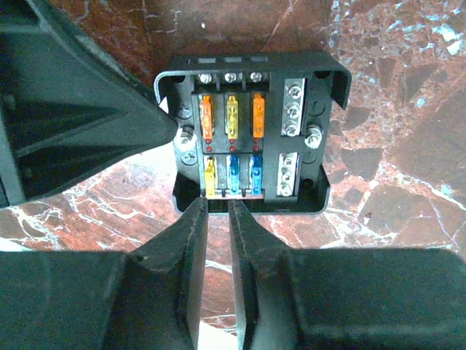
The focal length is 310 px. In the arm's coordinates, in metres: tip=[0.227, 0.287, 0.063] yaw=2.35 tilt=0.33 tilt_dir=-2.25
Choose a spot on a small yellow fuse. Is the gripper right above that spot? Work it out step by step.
Small yellow fuse: at (210, 171)
Going straight down, the gripper lands at: (211, 177)
Offset right in the image ≈ -0.001 m
Offset up in the image ≈ 0.004 m
Image right, in the arm's axes = (cos(yaw), sin(yaw)) = (cos(2.35), sin(2.35)) = (-0.703, 0.711)
Image up, in the arm's axes = (-sin(yaw), cos(yaw)) = (-0.711, -0.703)
Move = offset right × image right + offset up × image up = -0.001 × (-0.703, 0.711) + 0.004 × (-0.711, -0.703) = (-0.002, -0.004) m
Target = tip + move = (0.227, 0.287) + (-0.002, -0.004) = (0.225, 0.283) m
Distance to move = √((-0.002)² + (-0.004)²) = 0.004 m
Lined up (within 0.02 m)? 0.004 < 0.02, so yes
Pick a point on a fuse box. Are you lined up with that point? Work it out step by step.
Fuse box: at (251, 113)
Going straight down, the gripper lands at: (211, 177)
Offset right in the image ≈ 0.020 m
Offset up in the image ≈ 0.038 m
Image right, in the arm's axes = (cos(yaw), sin(yaw)) = (cos(2.35), sin(2.35)) = (-0.703, 0.711)
Image up, in the arm's axes = (-sin(yaw), cos(yaw)) = (-0.711, -0.703)
Move = offset right × image right + offset up × image up = 0.020 × (-0.703, 0.711) + 0.038 × (-0.711, -0.703) = (-0.041, -0.012) m
Target = tip + move = (0.227, 0.287) + (-0.041, -0.012) = (0.186, 0.275) m
Distance to move = √((-0.041)² + (-0.012)²) = 0.043 m
Lined up (within 0.02 m)? 0.043 ≥ 0.02, so no
